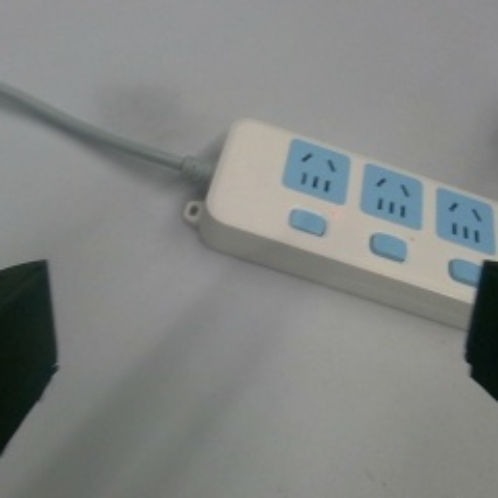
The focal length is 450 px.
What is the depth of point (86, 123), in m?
0.250
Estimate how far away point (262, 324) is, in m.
0.224
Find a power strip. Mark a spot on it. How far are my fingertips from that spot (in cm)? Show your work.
Where the fingertips would meet: at (258, 279), depth: about 11.4 cm
Power strip: at (316, 212), depth: about 22.5 cm
Ahead = object depth - fingertip depth = 22.5 - 11.4 = 11.1 cm
Right of the fingertips: about 3.8 cm
Down from the fingertips: about -2.6 cm
Distance = sqrt(ahead^2 + right^2 + down^2) = sqrt(11.1^2 + 3.8^2 + (-2.6)^2) = 12.0 cm
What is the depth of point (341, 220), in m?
0.225
